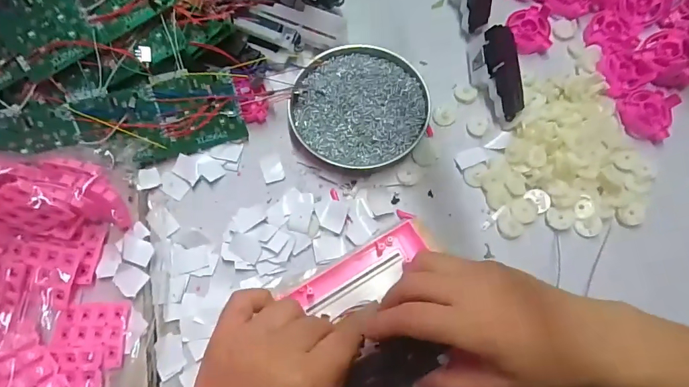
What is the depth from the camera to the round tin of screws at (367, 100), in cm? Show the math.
Edges: (287, 107), (430, 107)
Actual span across the view ≈ 14.2 cm
Span in pixels = 430 − 287 = 143 px
Focal length ≈ 410 px
Distance from the camera = focal length × actual span / span in pixels = 410 × 14.2 / 143 = 40.7 cm
